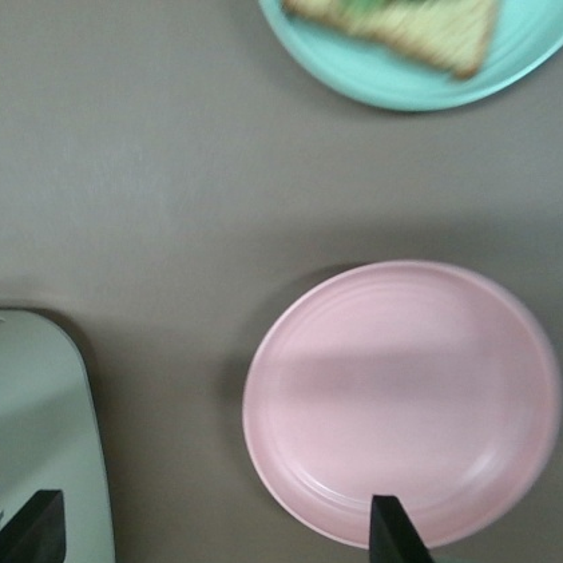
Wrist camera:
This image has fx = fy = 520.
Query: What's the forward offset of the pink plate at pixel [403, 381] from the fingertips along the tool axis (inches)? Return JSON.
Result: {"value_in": 7.3}
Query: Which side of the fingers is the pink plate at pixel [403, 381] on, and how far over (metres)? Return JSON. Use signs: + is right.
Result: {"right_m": 0.112}
